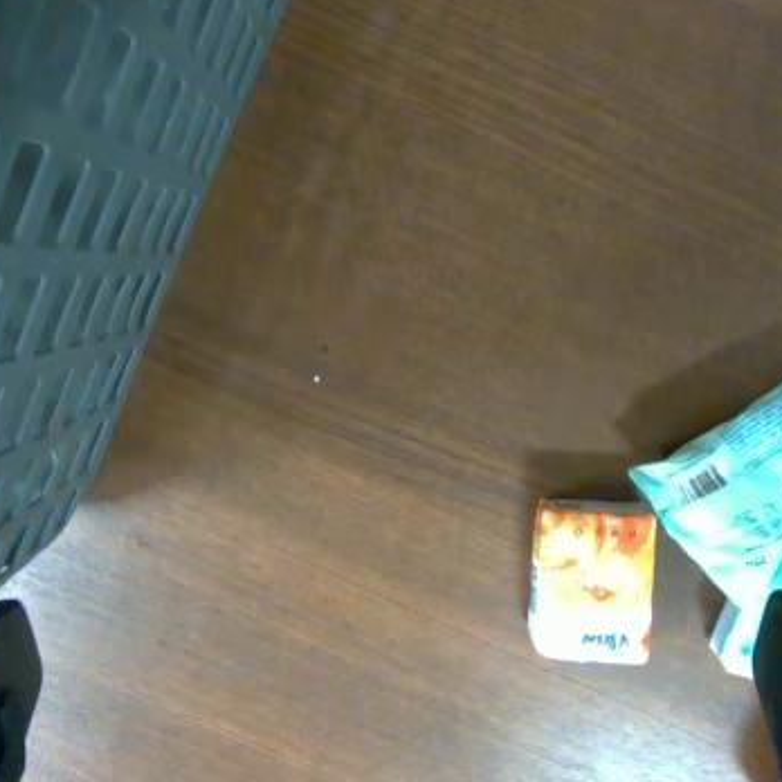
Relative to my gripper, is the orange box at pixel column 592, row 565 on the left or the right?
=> right
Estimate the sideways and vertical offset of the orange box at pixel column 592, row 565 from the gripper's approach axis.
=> right by 8.9 cm / down by 15.9 cm
